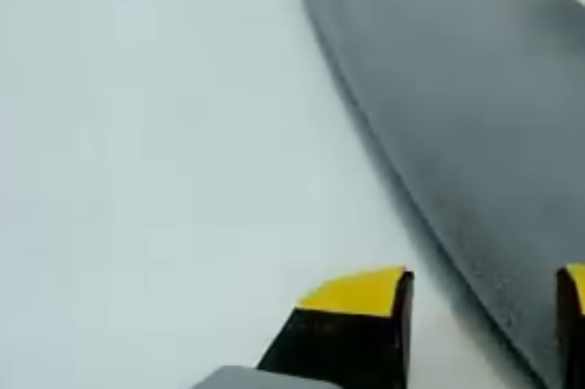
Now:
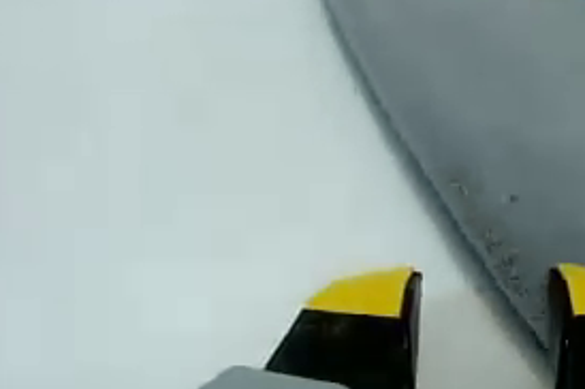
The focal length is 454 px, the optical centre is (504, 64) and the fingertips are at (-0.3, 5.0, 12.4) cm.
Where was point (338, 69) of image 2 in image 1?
[319, 69]
